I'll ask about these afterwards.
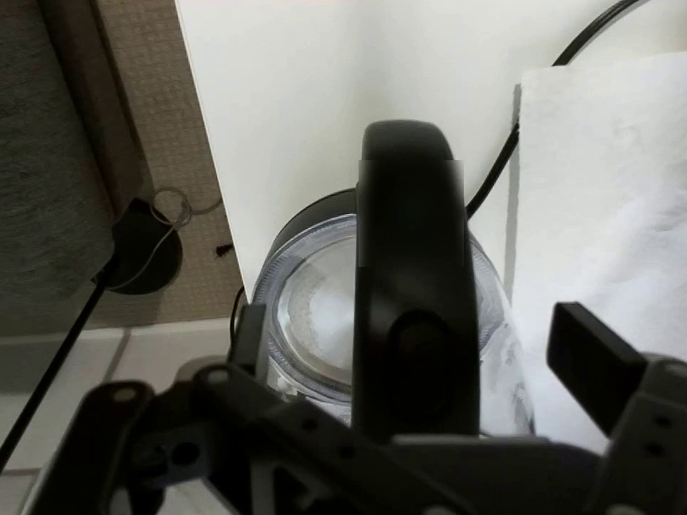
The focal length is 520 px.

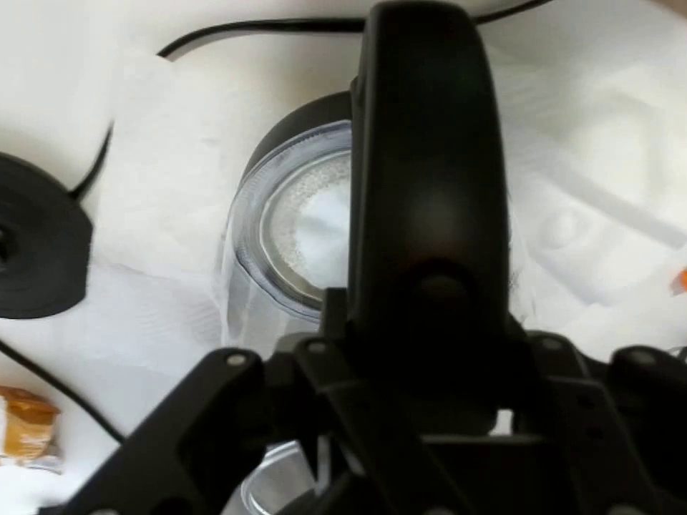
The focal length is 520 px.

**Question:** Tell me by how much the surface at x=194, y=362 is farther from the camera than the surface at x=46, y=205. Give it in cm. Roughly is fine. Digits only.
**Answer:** 10

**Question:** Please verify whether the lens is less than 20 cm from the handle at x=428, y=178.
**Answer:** yes

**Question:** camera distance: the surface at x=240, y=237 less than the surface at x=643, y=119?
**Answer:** yes

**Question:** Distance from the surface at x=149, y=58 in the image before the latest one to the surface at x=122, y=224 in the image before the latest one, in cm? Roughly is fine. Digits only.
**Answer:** 43

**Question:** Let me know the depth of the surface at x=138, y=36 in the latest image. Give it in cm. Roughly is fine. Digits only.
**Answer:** 30

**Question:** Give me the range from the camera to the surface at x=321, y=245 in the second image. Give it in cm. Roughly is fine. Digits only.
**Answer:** 21

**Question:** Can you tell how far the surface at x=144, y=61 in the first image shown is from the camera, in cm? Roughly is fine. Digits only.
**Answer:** 109

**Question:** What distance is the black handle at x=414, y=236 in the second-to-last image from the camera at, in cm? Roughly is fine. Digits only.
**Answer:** 17

